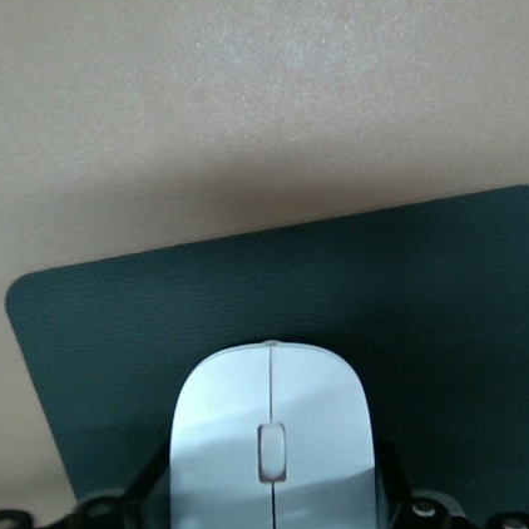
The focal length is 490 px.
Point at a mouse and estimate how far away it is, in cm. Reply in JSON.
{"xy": [272, 449], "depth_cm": 13.5}
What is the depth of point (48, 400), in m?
0.150
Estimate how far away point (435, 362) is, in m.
0.149
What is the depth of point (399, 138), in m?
0.131
